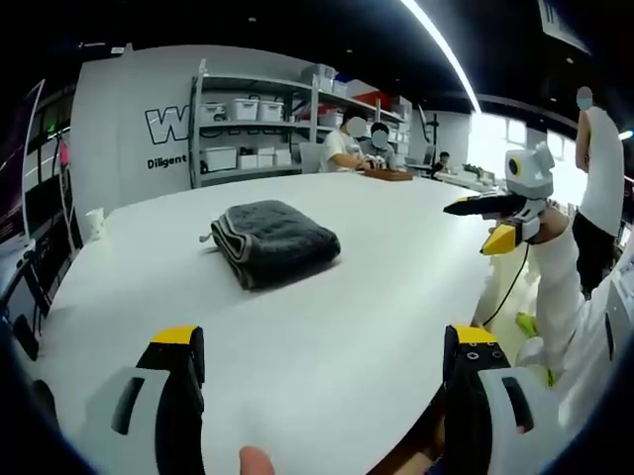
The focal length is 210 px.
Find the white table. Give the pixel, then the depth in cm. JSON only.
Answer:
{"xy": [327, 327], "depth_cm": 21.8}

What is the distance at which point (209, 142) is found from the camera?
223.5 cm

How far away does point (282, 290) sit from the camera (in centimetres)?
27.5

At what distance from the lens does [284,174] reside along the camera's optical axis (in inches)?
124.27

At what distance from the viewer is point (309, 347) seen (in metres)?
0.190

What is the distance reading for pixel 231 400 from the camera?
0.409 ft

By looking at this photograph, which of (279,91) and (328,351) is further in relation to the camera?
(279,91)

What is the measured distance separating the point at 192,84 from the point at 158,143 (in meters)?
0.876

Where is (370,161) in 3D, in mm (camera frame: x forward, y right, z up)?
(1540, 395, 593)

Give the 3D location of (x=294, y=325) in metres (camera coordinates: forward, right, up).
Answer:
(0.218, -0.029, -0.098)

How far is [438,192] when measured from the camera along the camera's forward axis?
3.659 feet

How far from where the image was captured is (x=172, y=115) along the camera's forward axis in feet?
5.749

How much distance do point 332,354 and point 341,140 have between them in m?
1.820

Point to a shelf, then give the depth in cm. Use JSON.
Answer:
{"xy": [260, 124], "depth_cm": 200.3}

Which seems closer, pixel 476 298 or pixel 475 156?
pixel 476 298

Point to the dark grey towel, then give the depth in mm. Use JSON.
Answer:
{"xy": [275, 240], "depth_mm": 290}

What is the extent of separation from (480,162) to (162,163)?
22.459 ft

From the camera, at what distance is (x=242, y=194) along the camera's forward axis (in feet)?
2.653

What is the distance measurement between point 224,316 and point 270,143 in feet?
10.208

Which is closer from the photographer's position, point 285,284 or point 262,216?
point 285,284
